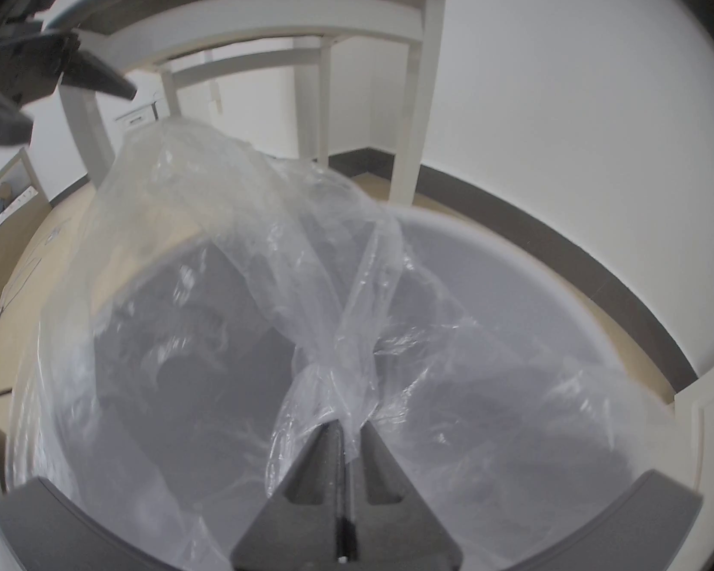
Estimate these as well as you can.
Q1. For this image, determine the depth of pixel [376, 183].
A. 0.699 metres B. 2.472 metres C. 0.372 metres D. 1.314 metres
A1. A

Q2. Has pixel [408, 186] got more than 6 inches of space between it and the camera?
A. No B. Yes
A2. B

